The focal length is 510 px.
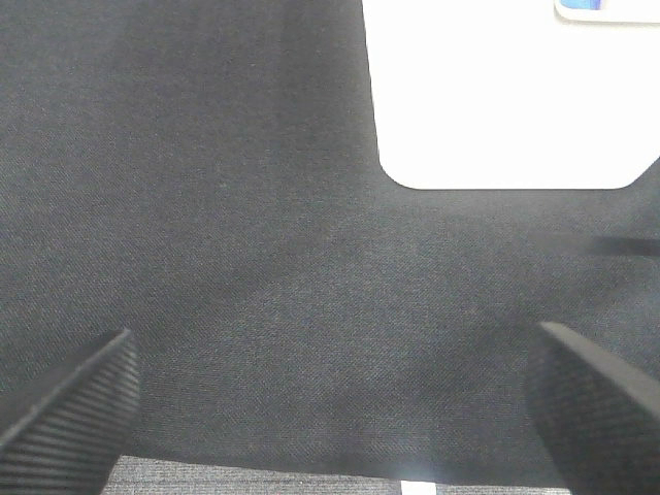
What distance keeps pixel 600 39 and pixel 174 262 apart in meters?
0.303

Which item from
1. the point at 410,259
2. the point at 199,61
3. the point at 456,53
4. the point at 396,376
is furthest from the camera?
the point at 199,61

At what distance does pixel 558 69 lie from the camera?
0.291m

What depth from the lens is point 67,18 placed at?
543 mm

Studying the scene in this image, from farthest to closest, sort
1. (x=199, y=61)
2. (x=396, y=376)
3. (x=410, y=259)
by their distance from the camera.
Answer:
(x=199, y=61) → (x=410, y=259) → (x=396, y=376)

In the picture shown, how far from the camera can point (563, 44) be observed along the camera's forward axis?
275 millimetres

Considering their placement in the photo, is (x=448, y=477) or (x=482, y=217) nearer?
(x=448, y=477)

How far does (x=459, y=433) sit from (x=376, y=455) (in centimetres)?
5.2

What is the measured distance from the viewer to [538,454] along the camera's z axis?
306mm

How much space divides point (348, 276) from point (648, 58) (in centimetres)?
22.3

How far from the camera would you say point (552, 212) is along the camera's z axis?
0.403 meters

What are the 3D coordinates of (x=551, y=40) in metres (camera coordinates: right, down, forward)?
(0.116, -0.099, 0.273)

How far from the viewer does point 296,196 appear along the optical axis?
1.357 ft

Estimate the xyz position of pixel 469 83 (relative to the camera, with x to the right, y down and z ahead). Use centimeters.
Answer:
(8.1, -8.6, 30.2)

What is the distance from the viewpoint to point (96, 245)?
0.387 metres

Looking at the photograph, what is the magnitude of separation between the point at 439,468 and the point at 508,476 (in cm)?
3.9

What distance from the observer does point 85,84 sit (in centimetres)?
48.5

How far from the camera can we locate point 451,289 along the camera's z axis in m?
0.367

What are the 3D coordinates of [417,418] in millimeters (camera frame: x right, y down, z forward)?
(53, 115, 318)

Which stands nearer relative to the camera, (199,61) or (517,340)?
(517,340)

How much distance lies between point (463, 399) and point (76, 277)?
278 mm

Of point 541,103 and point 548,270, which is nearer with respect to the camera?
point 541,103

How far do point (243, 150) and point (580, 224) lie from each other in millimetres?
276
